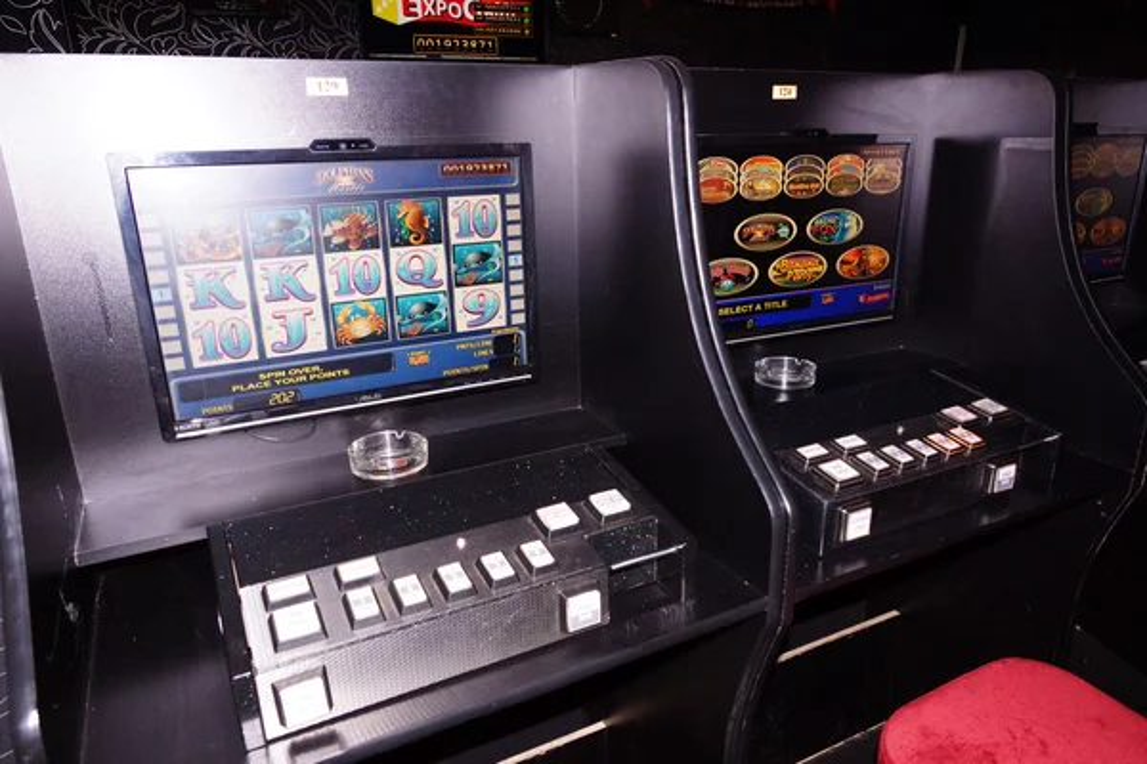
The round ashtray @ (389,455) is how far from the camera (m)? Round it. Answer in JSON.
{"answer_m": 1.5}
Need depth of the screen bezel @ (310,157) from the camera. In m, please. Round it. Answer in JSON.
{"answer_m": 1.4}
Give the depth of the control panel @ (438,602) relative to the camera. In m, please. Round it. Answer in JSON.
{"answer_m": 1.2}
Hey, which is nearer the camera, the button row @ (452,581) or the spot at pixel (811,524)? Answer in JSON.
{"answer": "button row @ (452,581)"}
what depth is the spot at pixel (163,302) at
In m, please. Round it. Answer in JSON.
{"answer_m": 1.3}
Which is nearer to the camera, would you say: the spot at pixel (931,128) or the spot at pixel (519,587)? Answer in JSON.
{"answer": "spot at pixel (519,587)"}
